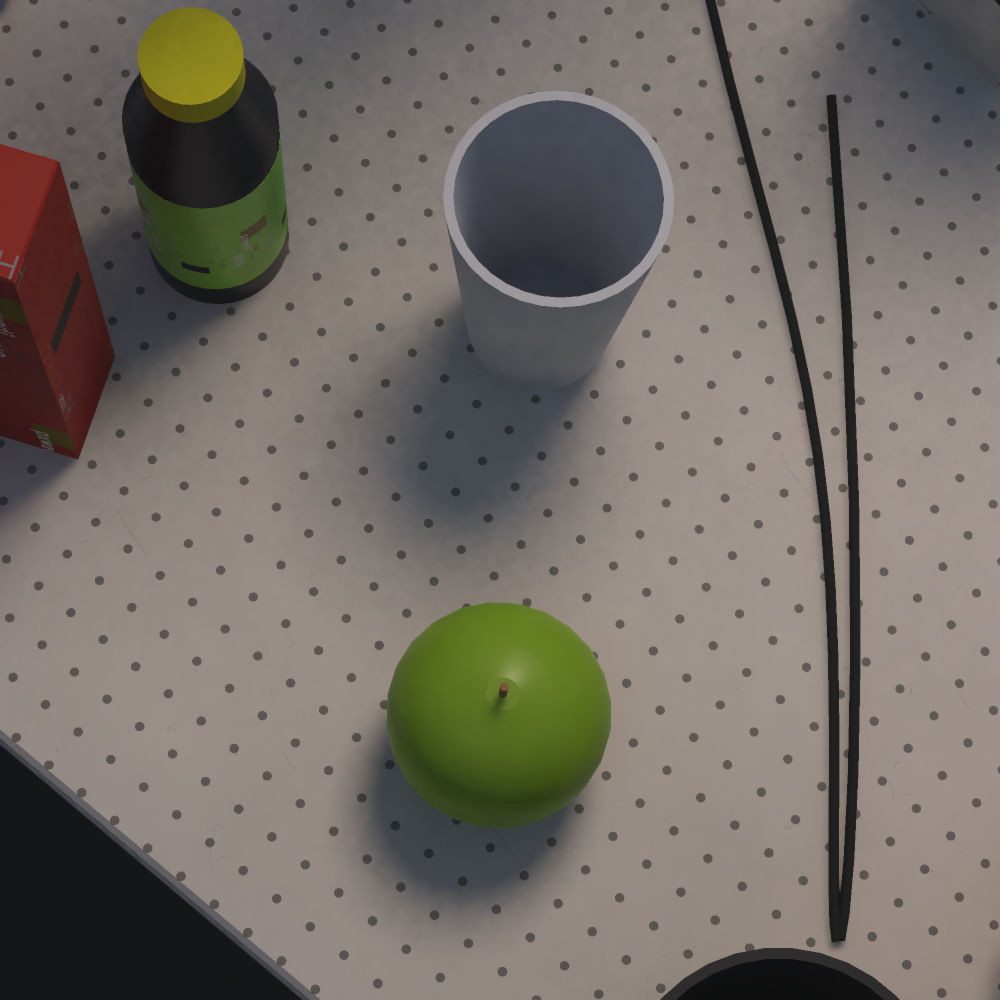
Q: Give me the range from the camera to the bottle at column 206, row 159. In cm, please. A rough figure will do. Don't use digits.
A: Eighty-four centimetres.
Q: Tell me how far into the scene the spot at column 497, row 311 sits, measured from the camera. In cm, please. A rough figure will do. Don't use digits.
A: Eighty-six centimetres.
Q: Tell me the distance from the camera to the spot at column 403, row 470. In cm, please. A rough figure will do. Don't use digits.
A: Ninety-four centimetres.
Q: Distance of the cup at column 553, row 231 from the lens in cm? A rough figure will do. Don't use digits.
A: Ninety-four centimetres.
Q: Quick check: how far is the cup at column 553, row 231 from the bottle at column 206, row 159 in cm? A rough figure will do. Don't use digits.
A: Fourteen centimetres.
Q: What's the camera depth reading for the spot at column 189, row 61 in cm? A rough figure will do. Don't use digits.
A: Eighty-two centimetres.
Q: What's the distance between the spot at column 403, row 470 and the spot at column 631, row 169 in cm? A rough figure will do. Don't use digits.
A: Thirteen centimetres.
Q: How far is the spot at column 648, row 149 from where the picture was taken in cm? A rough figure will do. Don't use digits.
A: Eighty-five centimetres.
